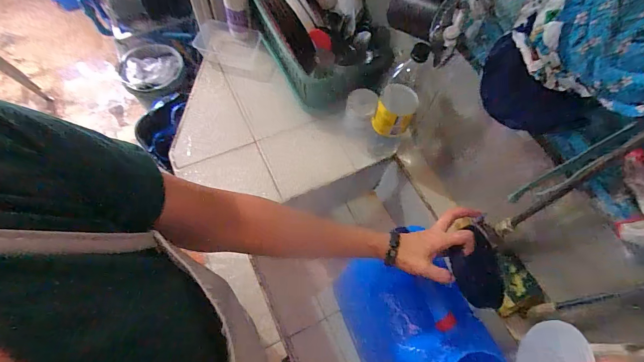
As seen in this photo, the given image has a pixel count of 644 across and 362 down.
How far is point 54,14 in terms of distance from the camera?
1.908 meters

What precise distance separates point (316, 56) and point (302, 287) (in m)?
0.580

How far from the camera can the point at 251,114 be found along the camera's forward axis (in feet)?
2.805

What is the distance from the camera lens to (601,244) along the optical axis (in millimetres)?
505

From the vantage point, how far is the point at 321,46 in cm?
75.0

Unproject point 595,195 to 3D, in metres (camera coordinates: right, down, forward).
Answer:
(0.399, 0.022, 0.480)

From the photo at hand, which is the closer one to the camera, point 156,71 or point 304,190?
point 304,190

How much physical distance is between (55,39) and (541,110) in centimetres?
254.7

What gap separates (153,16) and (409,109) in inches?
55.22

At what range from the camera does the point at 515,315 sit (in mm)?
653

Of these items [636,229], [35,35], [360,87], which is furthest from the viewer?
[35,35]

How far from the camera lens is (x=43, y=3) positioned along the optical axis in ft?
6.219

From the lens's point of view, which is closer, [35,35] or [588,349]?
[588,349]

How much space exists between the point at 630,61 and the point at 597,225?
0.875 ft

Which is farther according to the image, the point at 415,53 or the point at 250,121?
the point at 250,121

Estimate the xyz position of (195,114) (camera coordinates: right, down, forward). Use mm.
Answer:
(-326, -172, 845)

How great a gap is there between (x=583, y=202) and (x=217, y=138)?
0.751m

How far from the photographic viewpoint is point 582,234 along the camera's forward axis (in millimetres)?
526

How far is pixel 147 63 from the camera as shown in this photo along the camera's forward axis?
4.974 feet

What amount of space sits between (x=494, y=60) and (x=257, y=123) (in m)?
0.554

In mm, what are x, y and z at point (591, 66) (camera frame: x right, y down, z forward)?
(306, -130, 373)

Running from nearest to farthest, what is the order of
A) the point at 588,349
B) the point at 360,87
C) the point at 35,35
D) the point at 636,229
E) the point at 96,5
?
the point at 588,349 < the point at 636,229 < the point at 360,87 < the point at 96,5 < the point at 35,35

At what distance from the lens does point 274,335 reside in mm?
644
